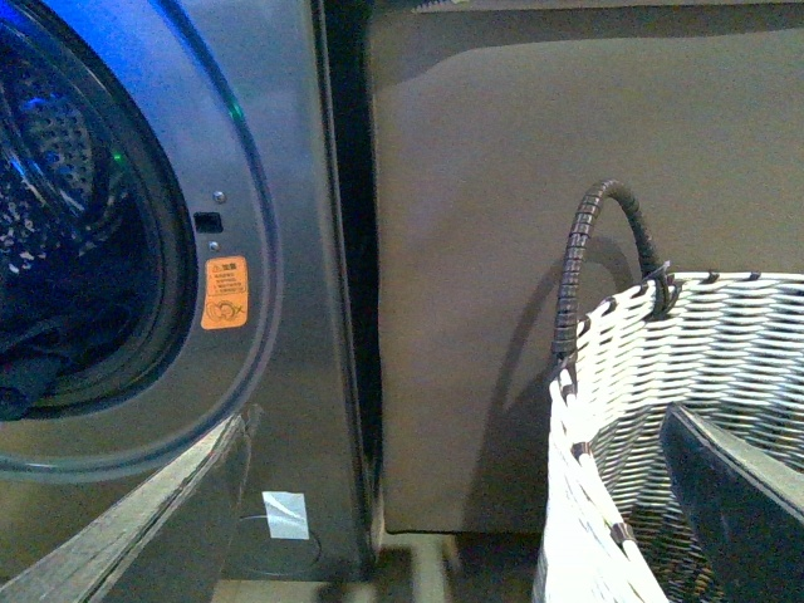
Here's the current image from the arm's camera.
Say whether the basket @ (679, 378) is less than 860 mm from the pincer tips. yes
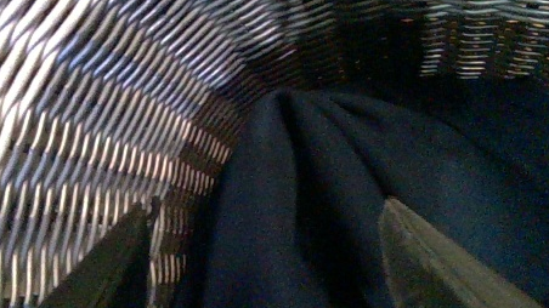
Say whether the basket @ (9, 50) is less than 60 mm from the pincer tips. no
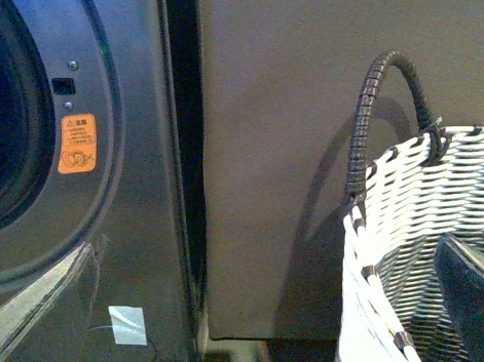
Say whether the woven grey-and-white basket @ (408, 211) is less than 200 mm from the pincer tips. no
